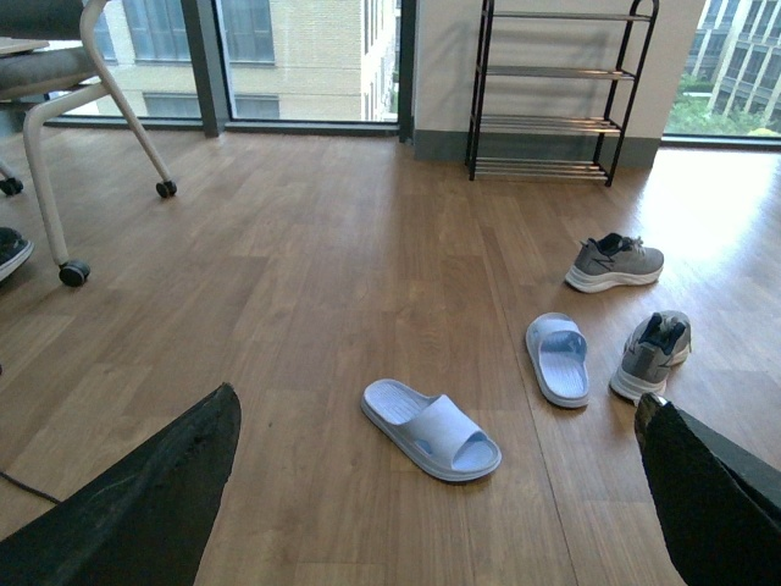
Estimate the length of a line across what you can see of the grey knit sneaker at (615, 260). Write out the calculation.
Physical span ≈ 21.4 cm
Opposite edges: (569, 268), (661, 253)
Span in pixels = √((661 - 569)² + (268 - 253)²) = 93 px
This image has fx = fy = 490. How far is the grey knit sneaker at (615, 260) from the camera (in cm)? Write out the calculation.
Distance from the camera = focal length × physical span / span in pixels = 490 × 21.4 / 93 = 112.8 cm
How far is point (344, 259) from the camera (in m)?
1.214
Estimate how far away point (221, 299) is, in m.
1.053
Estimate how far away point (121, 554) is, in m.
0.063
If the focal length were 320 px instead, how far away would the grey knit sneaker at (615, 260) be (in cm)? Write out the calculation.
Distance from the camera = focal length × physical span / span in pixels = 320 × 21.4 / 93 = 73.6 cm
